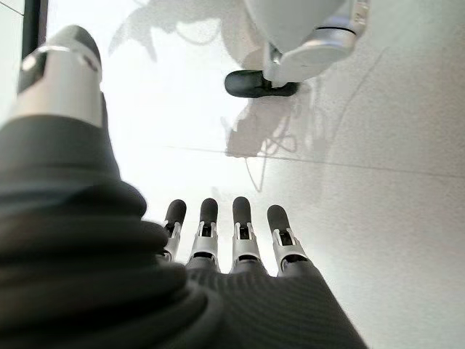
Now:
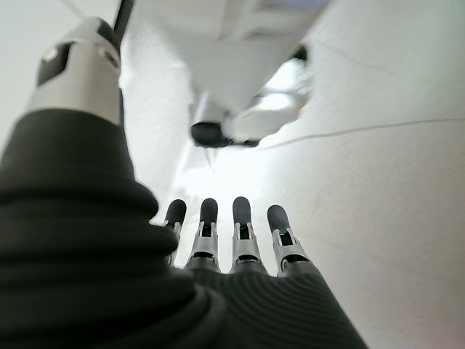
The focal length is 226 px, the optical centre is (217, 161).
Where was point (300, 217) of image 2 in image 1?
[249, 135]
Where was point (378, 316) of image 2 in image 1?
[351, 217]
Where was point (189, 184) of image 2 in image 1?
[137, 125]
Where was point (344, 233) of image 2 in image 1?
[296, 141]
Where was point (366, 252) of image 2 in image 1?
[323, 156]
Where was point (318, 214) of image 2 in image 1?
[266, 128]
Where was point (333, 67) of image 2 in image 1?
out of view
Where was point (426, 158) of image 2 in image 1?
[368, 45]
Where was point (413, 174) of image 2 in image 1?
[358, 66]
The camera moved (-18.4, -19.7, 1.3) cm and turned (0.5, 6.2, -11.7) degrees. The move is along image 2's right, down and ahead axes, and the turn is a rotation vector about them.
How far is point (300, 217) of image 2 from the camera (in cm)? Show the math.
Match in image 1: (249, 135)
Lens distortion: small
Without the rotation = (249, 135) rotated by (-0.5, -6.2, 11.7) degrees = (229, 142)
Parallax in y = 142 − 217 = -75 px
Pixels from centre = 142 − 161 = -19 px
Depth = (focal length × move down − pixels from centre × move ahead) / parallax = (226 × (-19.7) − (-19) × 1.3) / (-75) = (-4452.2 − (-24.7)) / (-75) = -4427.5 / (-75) = 59.0 cm
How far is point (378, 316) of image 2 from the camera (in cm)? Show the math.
Match in image 1: (351, 217)
Lens distortion: too large to triangulate
Estimated depth ≈ 61.8 cm
